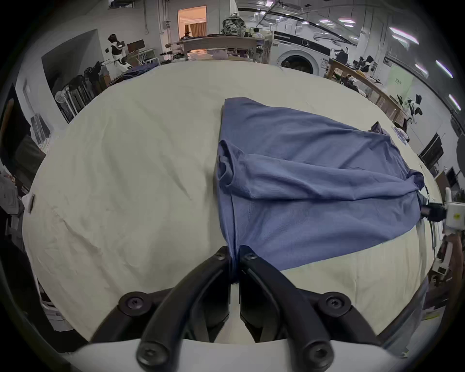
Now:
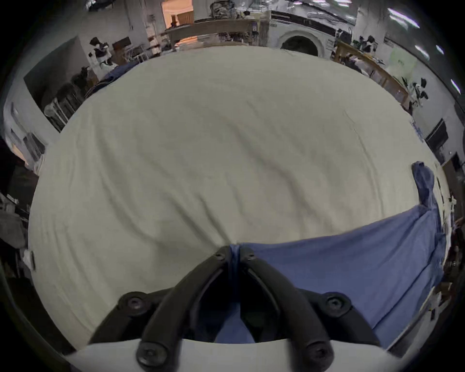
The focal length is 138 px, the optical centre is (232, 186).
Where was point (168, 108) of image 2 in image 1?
[194, 94]
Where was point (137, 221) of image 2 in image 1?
[170, 139]
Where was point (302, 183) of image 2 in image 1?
[274, 130]
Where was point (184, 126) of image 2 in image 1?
[205, 102]
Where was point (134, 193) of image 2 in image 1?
[170, 127]
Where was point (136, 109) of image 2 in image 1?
[169, 92]
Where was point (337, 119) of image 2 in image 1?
[306, 108]
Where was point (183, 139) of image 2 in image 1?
[205, 107]
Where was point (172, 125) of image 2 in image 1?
[197, 101]
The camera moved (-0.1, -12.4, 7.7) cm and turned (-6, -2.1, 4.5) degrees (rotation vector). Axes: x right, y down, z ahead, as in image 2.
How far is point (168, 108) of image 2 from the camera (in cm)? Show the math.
Match in image 1: (194, 94)
Lens distortion: too large to triangulate
Depth ≈ 18.5 cm
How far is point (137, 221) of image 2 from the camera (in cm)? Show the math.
Match in image 1: (170, 139)
Lens distortion: too large to triangulate
Depth ≈ 11.6 cm
